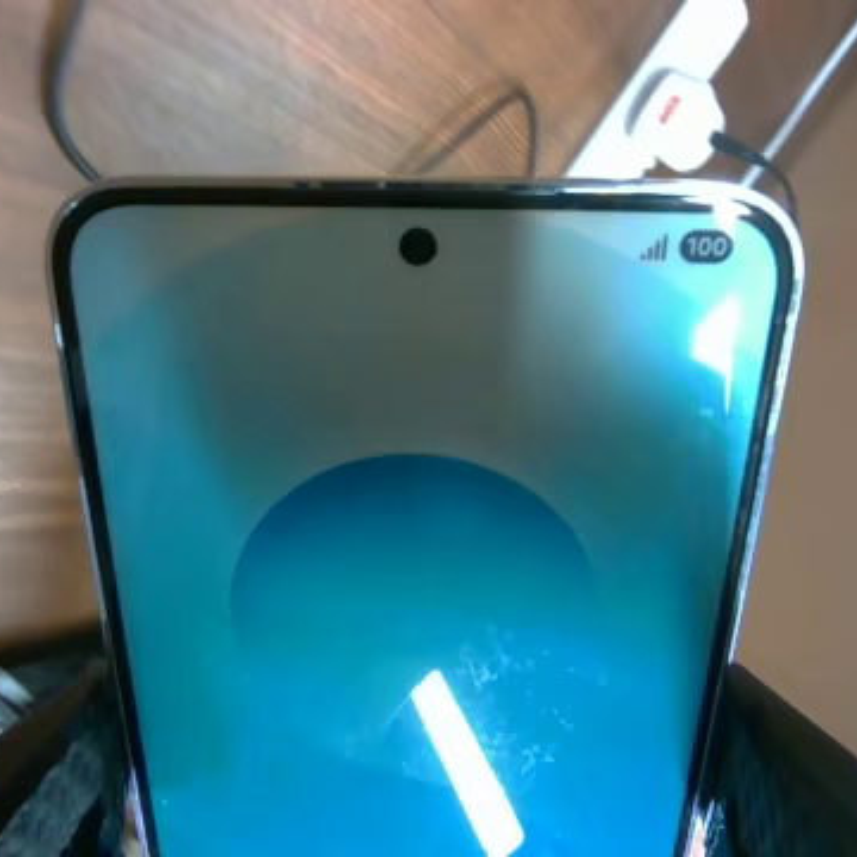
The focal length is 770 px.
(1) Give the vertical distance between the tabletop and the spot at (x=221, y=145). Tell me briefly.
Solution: Measured up from the tabletop, the spot at (x=221, y=145) is at 0.0 centimeters.
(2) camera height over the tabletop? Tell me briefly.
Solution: The lens's height over the tabletop is 25.9 centimeters.
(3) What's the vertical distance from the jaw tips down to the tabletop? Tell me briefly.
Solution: To bring its tips level with the tabletop, the hand must descend 24.1 centimeters.
